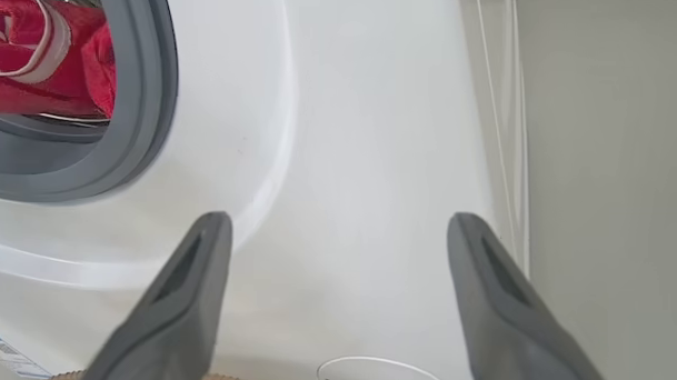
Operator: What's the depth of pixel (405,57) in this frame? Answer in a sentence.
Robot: From where the picture was taken, pixel (405,57) is about 202 millimeters away.
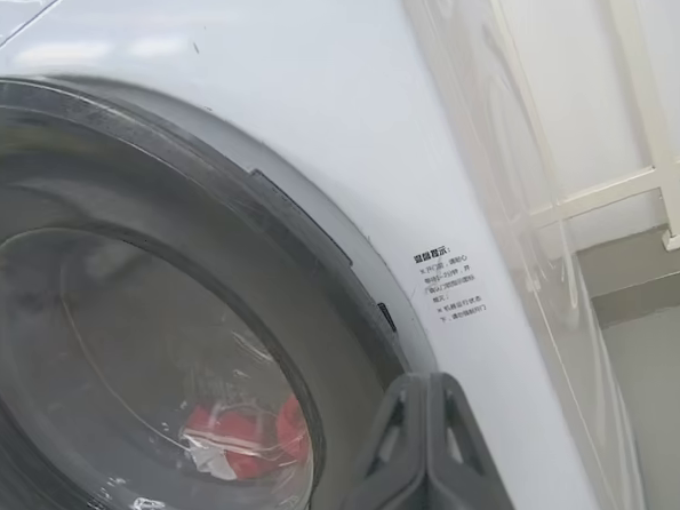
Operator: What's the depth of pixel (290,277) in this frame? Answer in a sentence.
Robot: From where the picture was taken, pixel (290,277) is about 283 millimeters away.
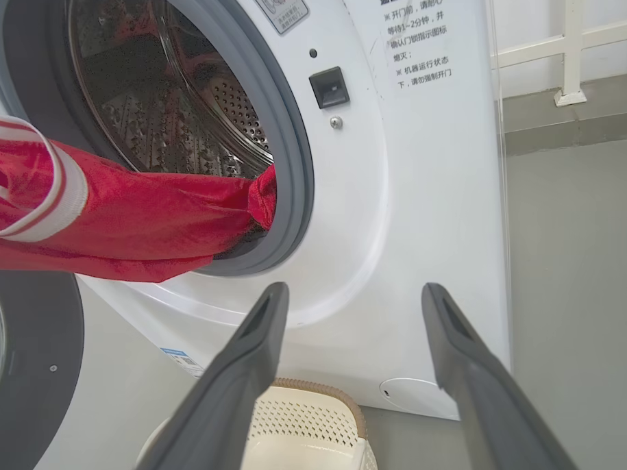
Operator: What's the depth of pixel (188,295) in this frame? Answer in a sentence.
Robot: From where the picture was taken, pixel (188,295) is about 456 millimeters away.
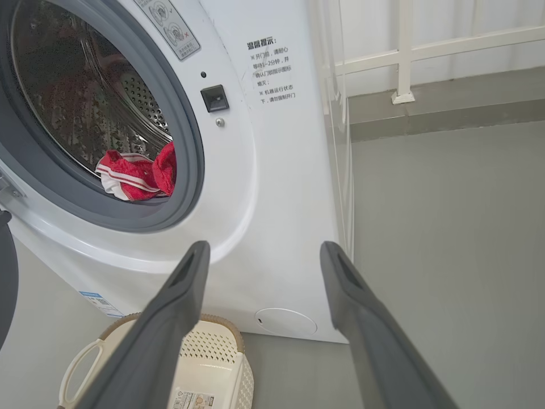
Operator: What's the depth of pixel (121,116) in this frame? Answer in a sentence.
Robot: From where the picture was taken, pixel (121,116) is about 619 millimeters away.
